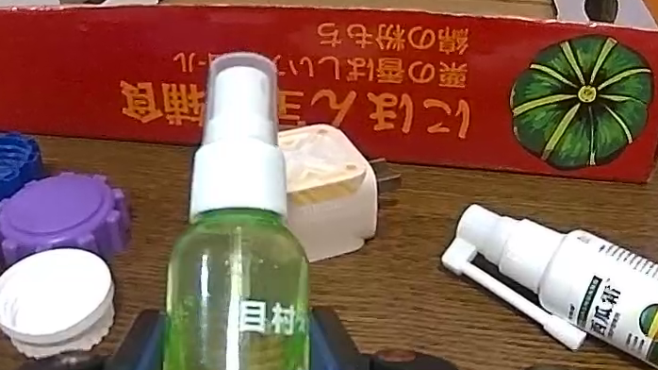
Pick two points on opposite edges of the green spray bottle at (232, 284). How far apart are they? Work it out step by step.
Actual size ~ 2.7 cm
Opposite edges: (167, 284), (306, 286)
Size in pixels = sqrt((306 - 167)**2 + (286 - 284)**2) = 139 px
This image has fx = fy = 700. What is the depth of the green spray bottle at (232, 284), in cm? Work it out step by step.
Depth = focal length * actual size / size in pixels = 700 * 2.7 / 139 = 13.6 cm
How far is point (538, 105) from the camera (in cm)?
26.2
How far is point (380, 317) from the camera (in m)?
0.22
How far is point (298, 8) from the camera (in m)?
0.27
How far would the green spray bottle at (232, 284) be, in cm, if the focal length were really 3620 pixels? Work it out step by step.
Depth = focal length * actual size / size in pixels = 3620 * 2.7 / 139 = 70.3 cm
